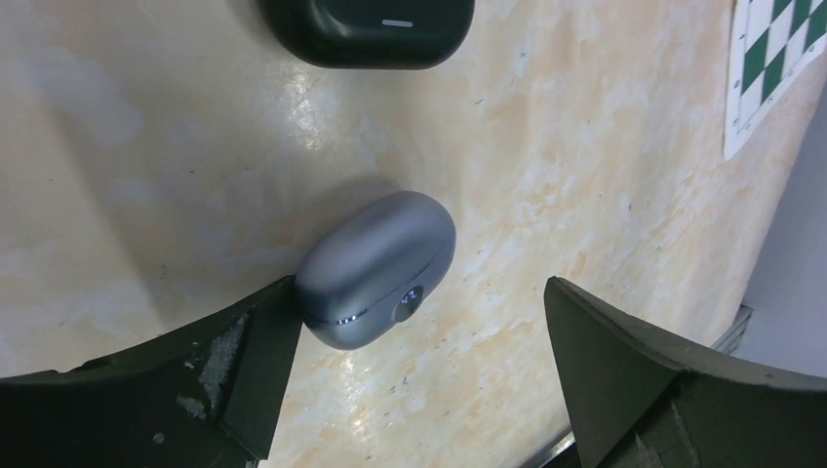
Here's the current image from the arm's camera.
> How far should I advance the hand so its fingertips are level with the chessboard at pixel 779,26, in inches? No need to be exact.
That'd be 10 inches.
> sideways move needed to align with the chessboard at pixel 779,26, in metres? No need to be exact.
0.28 metres right, approximately.
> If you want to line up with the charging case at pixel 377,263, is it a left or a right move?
Left, as far as I can tell.
